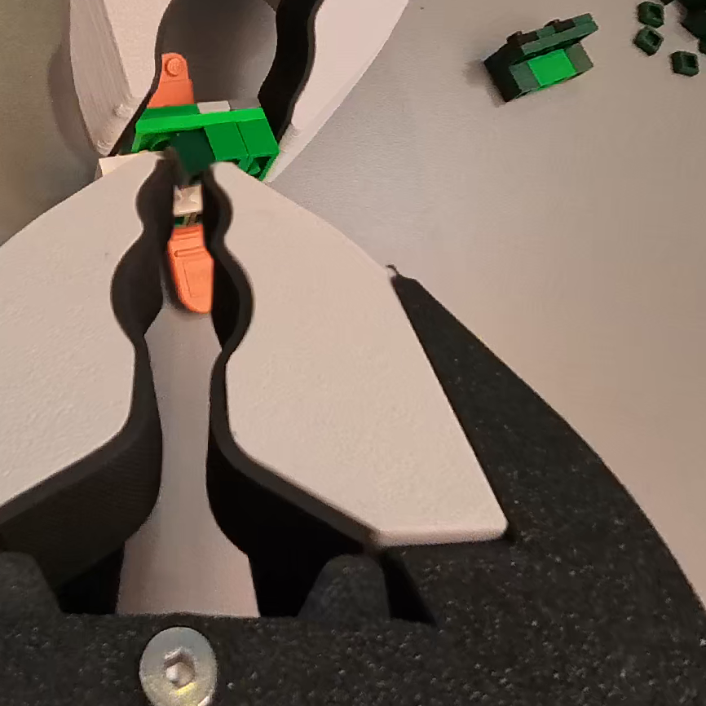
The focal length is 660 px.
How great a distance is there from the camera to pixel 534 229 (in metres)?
0.224

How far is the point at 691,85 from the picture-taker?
26.0 centimetres

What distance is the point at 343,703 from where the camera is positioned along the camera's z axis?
5.5 centimetres

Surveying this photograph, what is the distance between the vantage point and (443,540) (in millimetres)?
72

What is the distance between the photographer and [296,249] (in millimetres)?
100

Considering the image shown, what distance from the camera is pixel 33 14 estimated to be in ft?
0.516

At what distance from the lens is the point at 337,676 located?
5.6 cm

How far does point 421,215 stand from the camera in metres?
0.207
